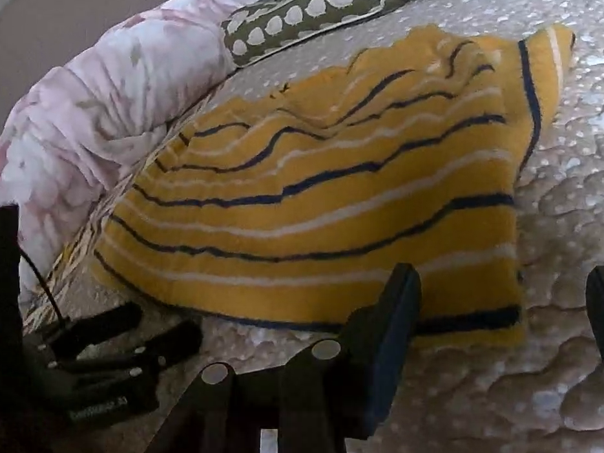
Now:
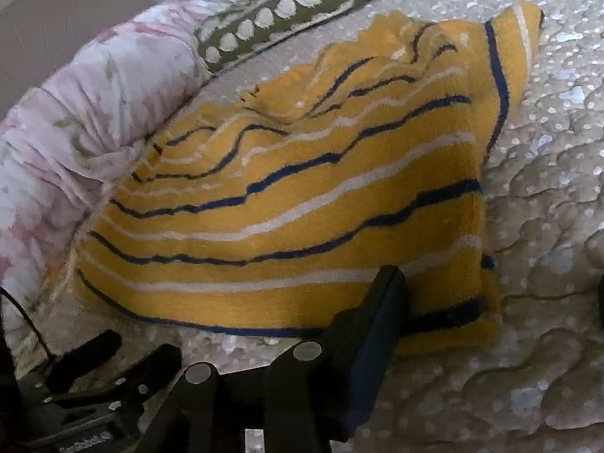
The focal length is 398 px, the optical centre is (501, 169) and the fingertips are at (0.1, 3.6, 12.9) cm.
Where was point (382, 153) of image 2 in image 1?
[423, 166]
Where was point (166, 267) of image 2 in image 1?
[194, 258]
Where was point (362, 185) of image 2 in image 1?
[403, 195]
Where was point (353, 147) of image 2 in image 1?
[394, 158]
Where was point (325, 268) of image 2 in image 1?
[361, 270]
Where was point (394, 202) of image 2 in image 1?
[434, 213]
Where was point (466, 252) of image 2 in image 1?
[500, 261]
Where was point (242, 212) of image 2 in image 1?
[276, 211]
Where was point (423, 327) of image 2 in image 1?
[446, 329]
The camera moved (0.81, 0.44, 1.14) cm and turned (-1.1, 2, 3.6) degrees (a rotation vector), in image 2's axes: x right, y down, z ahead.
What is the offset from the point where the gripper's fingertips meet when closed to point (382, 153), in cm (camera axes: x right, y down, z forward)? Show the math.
Same point in image 1: (423, 166)
Lens distortion: too large to triangulate
Depth ≈ 15.2 cm
Right of the camera ≈ -4.7 cm
Down from the camera ≈ -0.6 cm
Offset = (right, down, depth) − fingertips = (-4.7, -0.6, 15.2) − (0.1, 3.6, 12.9) = (-4.8, -4.2, 2.3) cm
Between the fingers? no
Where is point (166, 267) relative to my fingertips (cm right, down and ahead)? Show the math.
Same point in image 1: (194, 258)
Lens distortion: too large to triangulate
Depth ≈ 16.2 cm
Right of the camera ≈ -19.1 cm
Down from the camera ≈ 5.6 cm
Offset = (right, down, depth) − fingertips = (-19.1, 5.6, 16.2) − (0.1, 3.6, 12.9) = (-19.2, 2.0, 3.3) cm
Between the fingers? no
